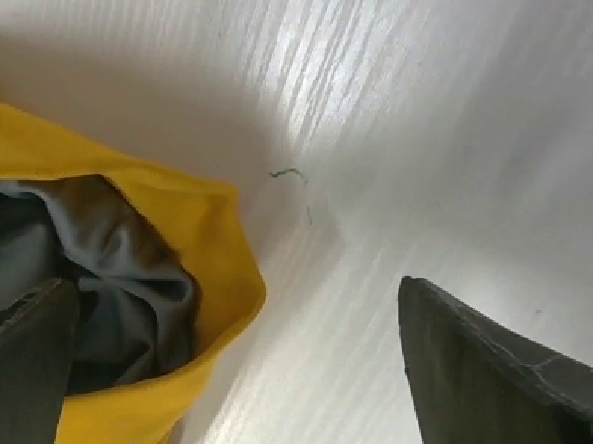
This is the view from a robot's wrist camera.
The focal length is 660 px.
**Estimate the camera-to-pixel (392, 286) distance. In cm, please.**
18.0

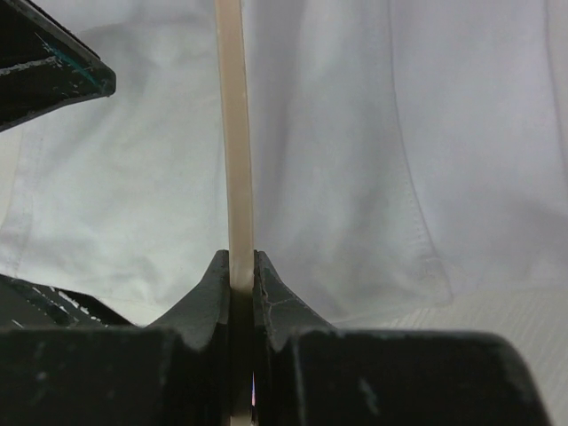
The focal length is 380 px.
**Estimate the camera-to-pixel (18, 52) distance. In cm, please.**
14.4

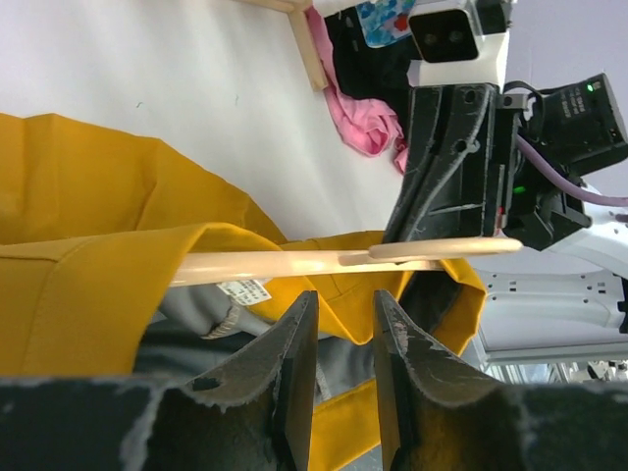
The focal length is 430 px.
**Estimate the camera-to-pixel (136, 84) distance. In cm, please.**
46.9

